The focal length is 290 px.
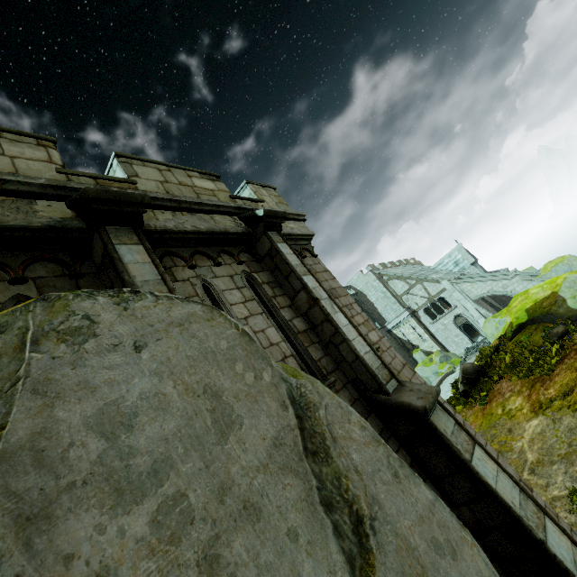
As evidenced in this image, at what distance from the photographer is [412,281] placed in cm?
3350

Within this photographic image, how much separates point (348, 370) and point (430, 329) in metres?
31.9

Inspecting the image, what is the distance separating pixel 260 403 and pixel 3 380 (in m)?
1.24

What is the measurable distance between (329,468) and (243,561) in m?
0.72

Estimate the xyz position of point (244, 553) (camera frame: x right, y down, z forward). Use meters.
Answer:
(-0.19, 1.15, 1.26)

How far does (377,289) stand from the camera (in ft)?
117

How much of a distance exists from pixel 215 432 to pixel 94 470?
541 mm

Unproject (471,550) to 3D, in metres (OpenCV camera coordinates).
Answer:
(1.19, 1.70, 1.87)

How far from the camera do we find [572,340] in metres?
9.70

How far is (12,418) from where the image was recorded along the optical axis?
116cm

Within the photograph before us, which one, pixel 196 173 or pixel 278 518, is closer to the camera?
pixel 278 518

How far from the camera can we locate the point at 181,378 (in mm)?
1613

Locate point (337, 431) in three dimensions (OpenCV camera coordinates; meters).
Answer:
(0.34, 0.98, 1.98)

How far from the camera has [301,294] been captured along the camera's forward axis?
18.2ft

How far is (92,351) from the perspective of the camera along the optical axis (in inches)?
57.6

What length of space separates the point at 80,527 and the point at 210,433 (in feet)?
1.93

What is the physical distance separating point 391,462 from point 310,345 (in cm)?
314

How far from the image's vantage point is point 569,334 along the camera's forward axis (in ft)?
32.4

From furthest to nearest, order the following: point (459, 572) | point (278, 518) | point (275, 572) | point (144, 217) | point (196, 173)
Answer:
point (196, 173), point (144, 217), point (459, 572), point (278, 518), point (275, 572)

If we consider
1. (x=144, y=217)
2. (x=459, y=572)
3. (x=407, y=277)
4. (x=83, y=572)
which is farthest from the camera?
(x=407, y=277)

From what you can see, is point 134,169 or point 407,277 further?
point 407,277

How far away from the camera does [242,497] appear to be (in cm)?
140

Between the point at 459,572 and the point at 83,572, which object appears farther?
the point at 459,572
